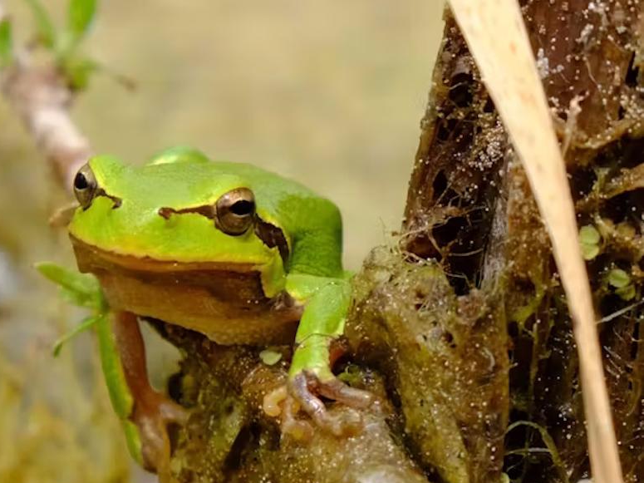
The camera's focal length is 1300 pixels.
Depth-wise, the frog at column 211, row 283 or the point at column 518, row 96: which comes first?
The point at column 518, row 96
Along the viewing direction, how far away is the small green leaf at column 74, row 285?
Approx. 0.103 m
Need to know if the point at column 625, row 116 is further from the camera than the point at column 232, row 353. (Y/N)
N
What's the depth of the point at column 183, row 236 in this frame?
Approx. 0.089 m
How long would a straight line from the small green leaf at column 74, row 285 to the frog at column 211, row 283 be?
Approx. 0.016 m
